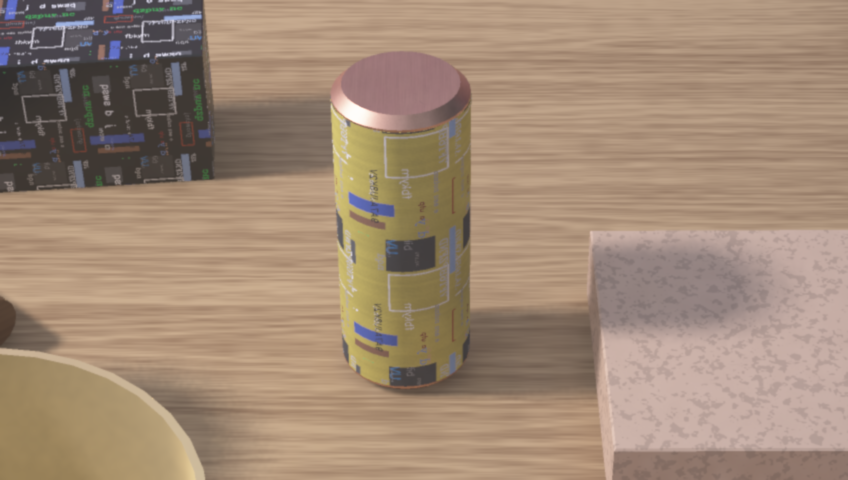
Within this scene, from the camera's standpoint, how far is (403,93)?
68.5 centimetres

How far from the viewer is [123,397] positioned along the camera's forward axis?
0.617m

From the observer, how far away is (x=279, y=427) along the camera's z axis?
2.417 ft

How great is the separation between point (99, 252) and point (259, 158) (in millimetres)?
100

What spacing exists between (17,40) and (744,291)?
0.349 metres

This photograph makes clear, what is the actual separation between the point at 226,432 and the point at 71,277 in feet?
0.417

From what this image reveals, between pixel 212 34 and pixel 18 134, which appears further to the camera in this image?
pixel 212 34

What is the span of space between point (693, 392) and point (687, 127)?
237 mm

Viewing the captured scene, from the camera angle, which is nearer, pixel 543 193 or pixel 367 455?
pixel 367 455

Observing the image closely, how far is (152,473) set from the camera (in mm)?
627

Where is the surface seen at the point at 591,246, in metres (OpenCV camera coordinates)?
(0.071, 0.003, 0.776)

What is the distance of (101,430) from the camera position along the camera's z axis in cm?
63.5

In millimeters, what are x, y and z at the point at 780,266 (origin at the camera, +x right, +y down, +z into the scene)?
(148, 11, 762)

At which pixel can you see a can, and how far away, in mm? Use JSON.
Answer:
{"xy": [403, 217], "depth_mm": 696}

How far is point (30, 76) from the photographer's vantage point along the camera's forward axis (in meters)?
0.830

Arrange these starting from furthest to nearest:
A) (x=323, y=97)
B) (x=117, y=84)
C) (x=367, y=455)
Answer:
1. (x=323, y=97)
2. (x=117, y=84)
3. (x=367, y=455)

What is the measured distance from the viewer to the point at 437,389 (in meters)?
0.754

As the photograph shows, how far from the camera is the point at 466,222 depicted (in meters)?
0.719
